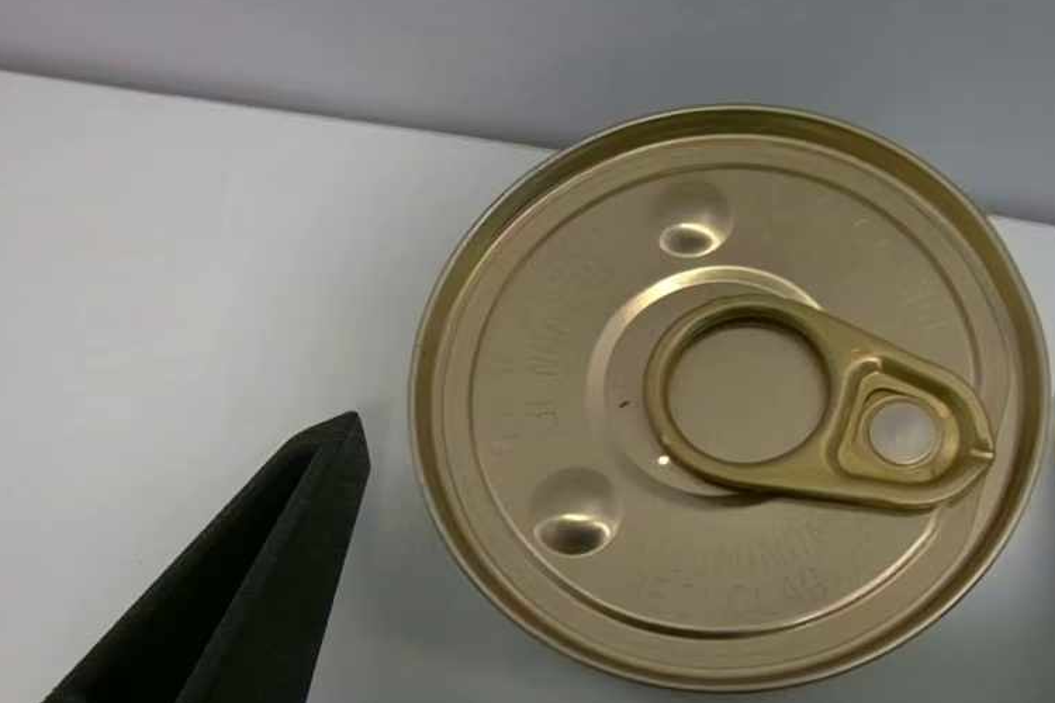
Operator: I'm curious how wide the can is. Round it.
Robot: 0.08 meters.
